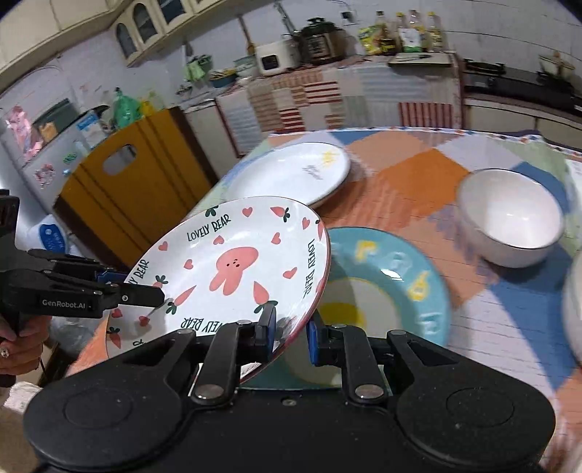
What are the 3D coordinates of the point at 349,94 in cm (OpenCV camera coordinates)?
(28.7, -74.9, 109.5)

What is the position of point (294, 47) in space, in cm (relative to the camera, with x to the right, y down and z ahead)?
(3.5, -119.2, 124.5)

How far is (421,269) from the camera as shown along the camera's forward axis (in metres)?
0.22

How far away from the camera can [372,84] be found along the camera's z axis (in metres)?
1.01

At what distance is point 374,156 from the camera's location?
0.43m

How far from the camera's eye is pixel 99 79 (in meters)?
1.53

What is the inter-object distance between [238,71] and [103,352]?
1.81 m

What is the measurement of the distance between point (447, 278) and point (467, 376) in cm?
21.9

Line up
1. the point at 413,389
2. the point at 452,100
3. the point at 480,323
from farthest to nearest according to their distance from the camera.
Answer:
the point at 452,100
the point at 480,323
the point at 413,389

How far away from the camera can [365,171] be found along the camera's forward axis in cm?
41.1

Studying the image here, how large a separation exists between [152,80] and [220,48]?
2.638ft

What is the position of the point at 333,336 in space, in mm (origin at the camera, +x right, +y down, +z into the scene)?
(17, 31, 98)

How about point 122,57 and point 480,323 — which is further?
point 122,57

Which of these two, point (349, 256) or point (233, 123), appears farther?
point (233, 123)

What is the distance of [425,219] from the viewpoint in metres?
0.30

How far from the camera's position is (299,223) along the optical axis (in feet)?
0.65

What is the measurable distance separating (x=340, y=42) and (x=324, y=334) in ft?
5.36

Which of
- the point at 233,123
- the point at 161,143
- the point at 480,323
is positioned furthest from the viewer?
the point at 233,123

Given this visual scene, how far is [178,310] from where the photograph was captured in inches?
8.12

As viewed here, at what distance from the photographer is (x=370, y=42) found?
3.657 ft

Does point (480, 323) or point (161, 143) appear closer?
point (480, 323)

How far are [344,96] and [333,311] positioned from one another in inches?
47.17

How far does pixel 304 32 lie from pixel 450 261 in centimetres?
150.3
